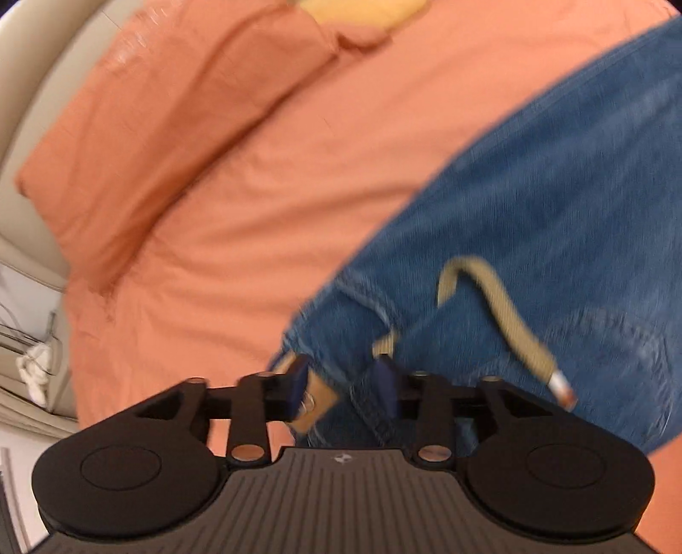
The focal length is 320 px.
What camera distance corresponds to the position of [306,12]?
1.257 ft

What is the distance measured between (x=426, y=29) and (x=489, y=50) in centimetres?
14.3

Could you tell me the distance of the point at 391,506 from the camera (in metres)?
0.045

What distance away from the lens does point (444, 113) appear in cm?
28.7

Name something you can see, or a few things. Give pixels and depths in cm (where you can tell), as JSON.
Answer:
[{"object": "yellow cushion", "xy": [362, 10], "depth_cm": 39.9}, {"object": "tan belt", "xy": [507, 315]}, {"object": "orange bedsheet", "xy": [264, 204], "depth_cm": 35.3}]

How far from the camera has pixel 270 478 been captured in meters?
0.051

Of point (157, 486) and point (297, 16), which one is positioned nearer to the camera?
point (157, 486)

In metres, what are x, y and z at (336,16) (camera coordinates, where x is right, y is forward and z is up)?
(-0.015, 0.415, 0.472)

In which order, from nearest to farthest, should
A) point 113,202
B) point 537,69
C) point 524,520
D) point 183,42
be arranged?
1. point 524,520
2. point 537,69
3. point 183,42
4. point 113,202

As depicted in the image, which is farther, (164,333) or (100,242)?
(100,242)

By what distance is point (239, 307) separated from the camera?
30.3 centimetres

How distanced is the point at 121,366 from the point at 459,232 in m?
0.461

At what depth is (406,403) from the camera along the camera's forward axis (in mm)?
91

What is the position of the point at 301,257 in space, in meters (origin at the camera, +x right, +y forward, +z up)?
(-0.040, 0.293, 0.022)

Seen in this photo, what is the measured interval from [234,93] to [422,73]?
10.87 inches

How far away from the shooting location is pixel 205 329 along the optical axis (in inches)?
12.26

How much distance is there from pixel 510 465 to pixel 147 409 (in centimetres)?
9.1

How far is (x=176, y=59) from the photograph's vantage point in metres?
0.346
